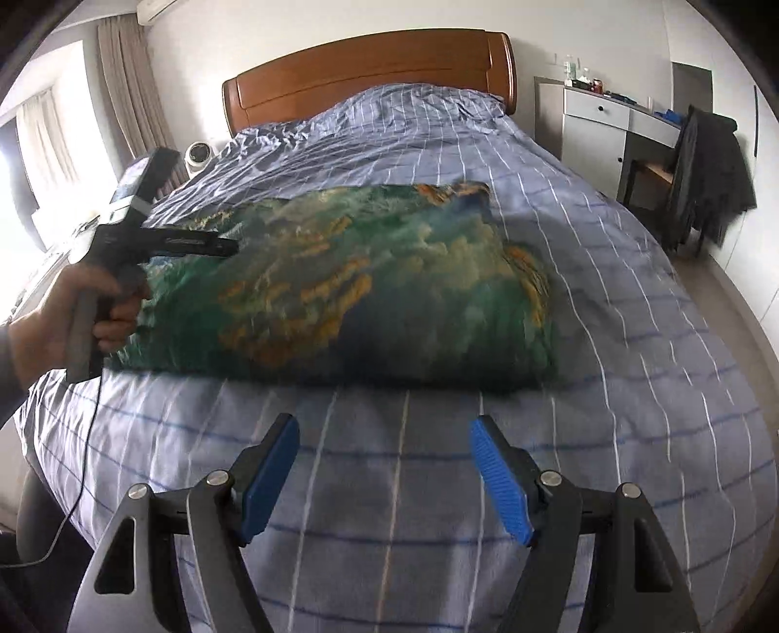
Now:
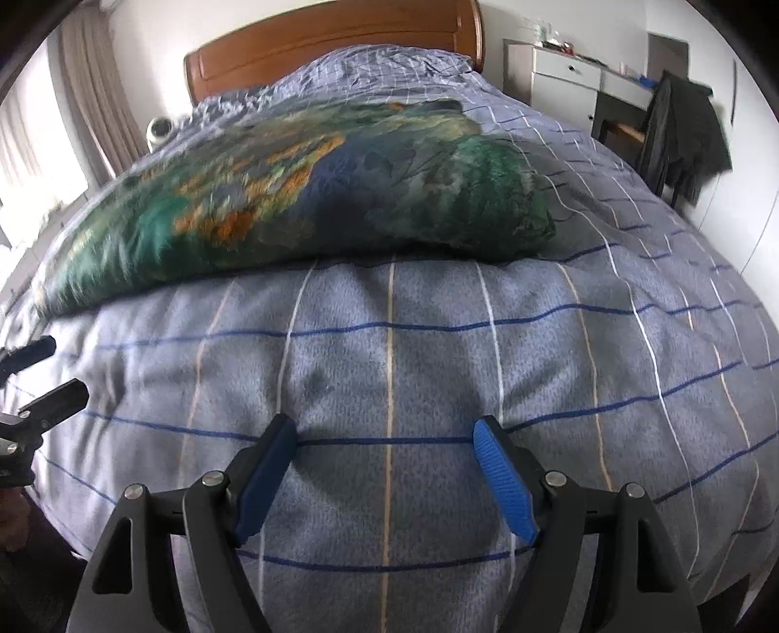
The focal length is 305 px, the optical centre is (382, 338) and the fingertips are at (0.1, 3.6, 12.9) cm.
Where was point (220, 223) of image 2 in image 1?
[261, 349]
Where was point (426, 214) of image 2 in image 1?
[437, 367]
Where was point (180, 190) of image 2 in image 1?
[222, 300]
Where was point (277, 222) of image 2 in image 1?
[311, 359]
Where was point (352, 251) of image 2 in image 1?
[372, 380]
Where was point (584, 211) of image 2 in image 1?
[592, 328]
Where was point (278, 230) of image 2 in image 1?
[311, 365]
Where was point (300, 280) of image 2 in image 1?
[328, 402]
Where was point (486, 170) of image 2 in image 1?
[494, 325]
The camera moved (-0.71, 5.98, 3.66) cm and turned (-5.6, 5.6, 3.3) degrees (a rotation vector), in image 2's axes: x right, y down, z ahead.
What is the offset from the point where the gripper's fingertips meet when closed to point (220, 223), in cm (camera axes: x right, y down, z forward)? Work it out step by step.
Match in image 1: (261, 349)
Lens distortion: too large to triangulate
Estimated depth ≈ 14.7 cm
Right of the camera ≈ -9.3 cm
Down from the camera ≈ -6.6 cm
Offset = (right, down, depth) - fingertips = (-9.3, -6.6, 14.7) - (0.1, 3.6, 12.9) = (-9.4, -10.2, 1.8) cm
Between the fingers? no
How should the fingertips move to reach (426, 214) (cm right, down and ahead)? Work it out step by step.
Match in image 1: (437, 367)
Lens distortion: small
Corrected for the turn = (437, 367) rotated by (5.6, -5.6, -3.3) degrees = (407, 335)
Parallax in y = 335 - 214 = 121 px
Pixels from centre = 335 - 338 = -3 px
Depth = (focal length * move down - pixels from centre * move ahead) / parallax = (305 * 5.98 - (-3) * 3.66) / 121 = (1823.9 - (-10.98)) / 121 = 1834.88 / 121 = 15.2 cm
Right of the camera ≈ 2.3 cm
Down from the camera ≈ -6.6 cm
Offset = (right, down, depth) - fingertips = (2.3, -6.6, 15.2) - (0.1, 3.6, 12.9) = (2.2, -10.2, 2.3) cm
Between the fingers? no
